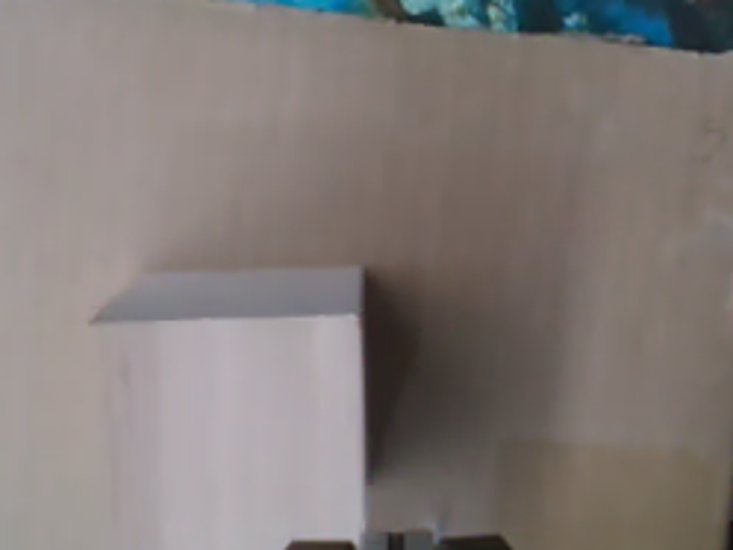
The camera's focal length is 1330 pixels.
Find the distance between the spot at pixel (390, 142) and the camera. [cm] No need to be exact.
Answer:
The depth is 34 cm.
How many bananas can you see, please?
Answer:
There are no bananas in view.
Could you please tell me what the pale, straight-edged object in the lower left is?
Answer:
A pale box or block
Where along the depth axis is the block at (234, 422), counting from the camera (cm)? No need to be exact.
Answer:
Somewhere near 30 cm.
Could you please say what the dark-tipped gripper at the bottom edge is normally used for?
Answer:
Grasping and holding objects
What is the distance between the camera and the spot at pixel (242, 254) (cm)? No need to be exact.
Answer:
Approximately 35 cm.
